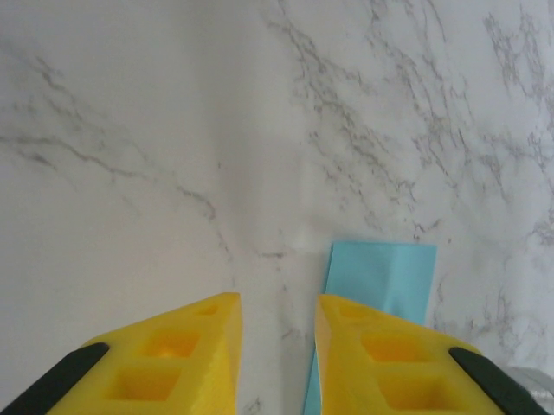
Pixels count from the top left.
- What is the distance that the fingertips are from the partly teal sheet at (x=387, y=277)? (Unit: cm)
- About 11.5 cm.
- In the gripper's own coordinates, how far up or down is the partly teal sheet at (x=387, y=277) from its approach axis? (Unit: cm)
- 5.6 cm down.
